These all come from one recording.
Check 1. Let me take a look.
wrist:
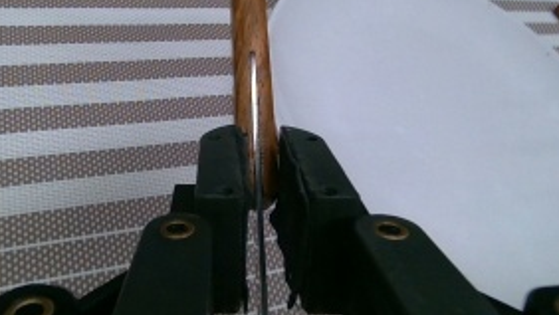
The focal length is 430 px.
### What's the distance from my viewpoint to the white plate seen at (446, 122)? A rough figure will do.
24 cm

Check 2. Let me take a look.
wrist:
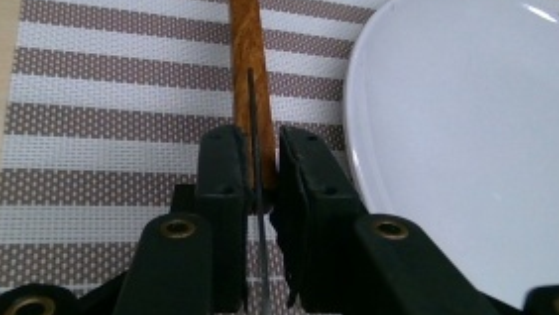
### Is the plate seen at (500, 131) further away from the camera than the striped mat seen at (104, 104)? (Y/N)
Y

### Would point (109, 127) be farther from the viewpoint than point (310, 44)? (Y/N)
N

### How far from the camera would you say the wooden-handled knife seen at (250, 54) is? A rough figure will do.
13 cm

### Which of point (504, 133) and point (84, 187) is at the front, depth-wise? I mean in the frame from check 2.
point (84, 187)

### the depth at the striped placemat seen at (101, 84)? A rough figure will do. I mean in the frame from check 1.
18 cm

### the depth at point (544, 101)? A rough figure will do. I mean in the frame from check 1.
26 cm

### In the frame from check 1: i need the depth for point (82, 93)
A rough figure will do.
17 cm

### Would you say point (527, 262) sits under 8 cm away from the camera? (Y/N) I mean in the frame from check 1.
N

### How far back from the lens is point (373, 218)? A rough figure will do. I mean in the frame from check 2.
8 cm

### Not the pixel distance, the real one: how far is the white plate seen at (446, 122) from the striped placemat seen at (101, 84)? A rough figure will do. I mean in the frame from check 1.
17 cm

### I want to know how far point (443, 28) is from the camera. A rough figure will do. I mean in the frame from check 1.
27 cm

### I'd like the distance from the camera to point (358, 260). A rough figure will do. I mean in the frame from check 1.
8 cm

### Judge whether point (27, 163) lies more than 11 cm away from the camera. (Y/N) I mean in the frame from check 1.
Y

